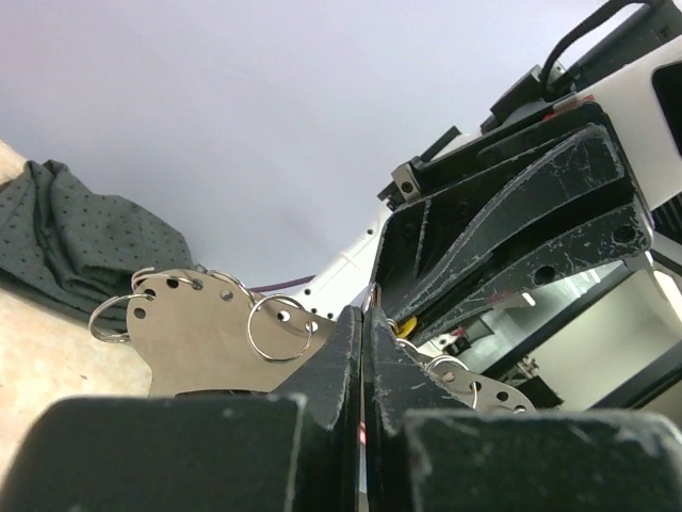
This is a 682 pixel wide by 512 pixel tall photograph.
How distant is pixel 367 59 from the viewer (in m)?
0.678

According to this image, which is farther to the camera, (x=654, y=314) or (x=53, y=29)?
(x=654, y=314)

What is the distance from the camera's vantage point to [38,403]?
0.396m

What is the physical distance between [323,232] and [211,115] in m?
0.256

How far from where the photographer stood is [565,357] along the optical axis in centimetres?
435.8

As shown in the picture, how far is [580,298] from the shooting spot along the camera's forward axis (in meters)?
4.438

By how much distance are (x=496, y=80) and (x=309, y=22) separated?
30.6 centimetres

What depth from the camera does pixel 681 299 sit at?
13.687 ft

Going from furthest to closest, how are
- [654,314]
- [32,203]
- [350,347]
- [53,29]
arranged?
[654,314] → [53,29] → [32,203] → [350,347]

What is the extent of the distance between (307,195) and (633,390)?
4.301 m

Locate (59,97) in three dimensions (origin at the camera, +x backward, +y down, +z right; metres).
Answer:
(-0.645, -0.217, -0.386)

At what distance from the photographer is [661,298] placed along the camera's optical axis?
4.282m

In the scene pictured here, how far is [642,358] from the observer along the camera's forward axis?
4053 millimetres

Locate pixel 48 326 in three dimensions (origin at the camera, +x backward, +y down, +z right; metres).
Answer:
(-0.460, 0.069, -0.285)

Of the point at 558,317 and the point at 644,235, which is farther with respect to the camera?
the point at 558,317

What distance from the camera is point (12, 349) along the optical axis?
41.4 cm

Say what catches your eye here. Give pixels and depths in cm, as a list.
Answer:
- dark dotted cloth [52,245]: 51.0 cm

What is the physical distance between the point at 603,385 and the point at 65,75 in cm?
467.2
